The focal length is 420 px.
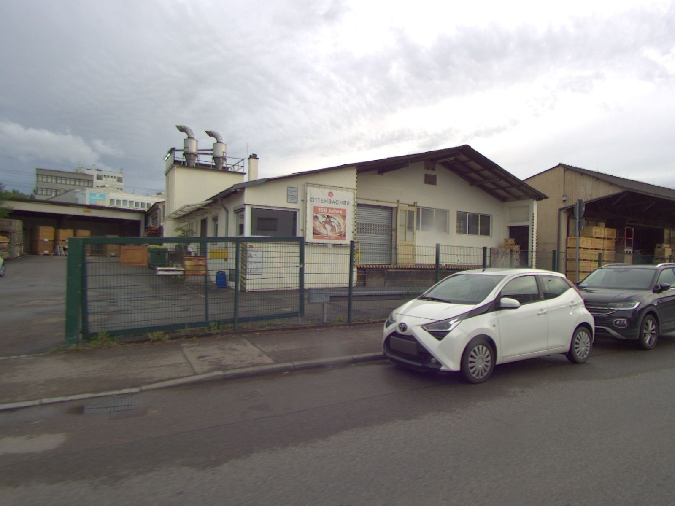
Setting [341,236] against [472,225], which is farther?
[472,225]

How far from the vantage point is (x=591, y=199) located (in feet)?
93.2

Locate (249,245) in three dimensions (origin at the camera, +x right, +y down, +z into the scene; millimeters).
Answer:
(-3218, -255, 15256)

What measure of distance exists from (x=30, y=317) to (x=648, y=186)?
3270 centimetres

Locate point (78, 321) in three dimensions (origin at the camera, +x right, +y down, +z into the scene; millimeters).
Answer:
(-4132, 1053, 6706)

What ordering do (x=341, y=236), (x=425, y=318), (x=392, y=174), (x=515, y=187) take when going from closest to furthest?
(x=425, y=318)
(x=341, y=236)
(x=392, y=174)
(x=515, y=187)

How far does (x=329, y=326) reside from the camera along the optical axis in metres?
8.46

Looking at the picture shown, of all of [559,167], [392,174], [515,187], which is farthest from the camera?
[559,167]

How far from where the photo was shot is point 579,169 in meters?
25.5

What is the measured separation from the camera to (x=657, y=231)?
32.9 m

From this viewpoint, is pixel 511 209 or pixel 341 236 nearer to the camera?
pixel 341 236

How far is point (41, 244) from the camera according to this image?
3975 centimetres

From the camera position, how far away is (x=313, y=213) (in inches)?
648

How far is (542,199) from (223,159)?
2247 cm

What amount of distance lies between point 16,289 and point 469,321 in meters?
13.5

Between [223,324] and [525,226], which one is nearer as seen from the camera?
[223,324]

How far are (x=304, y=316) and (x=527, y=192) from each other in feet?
62.1

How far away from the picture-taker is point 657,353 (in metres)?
6.98

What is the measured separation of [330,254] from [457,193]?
1010 cm

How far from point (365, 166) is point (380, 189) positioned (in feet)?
7.88

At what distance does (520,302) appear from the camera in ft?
19.5

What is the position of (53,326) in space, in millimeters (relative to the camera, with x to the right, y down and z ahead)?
(-5119, 1270, 7578)

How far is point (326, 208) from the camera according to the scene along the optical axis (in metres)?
16.7
